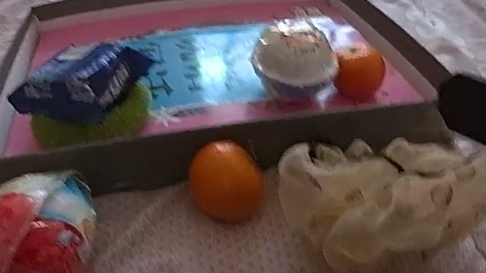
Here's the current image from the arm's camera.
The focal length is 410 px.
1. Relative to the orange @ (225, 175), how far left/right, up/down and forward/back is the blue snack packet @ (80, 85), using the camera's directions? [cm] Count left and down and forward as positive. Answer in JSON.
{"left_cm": 7.4, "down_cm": -4.8, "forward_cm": 1.8}
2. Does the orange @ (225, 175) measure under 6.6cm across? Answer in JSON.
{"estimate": true}
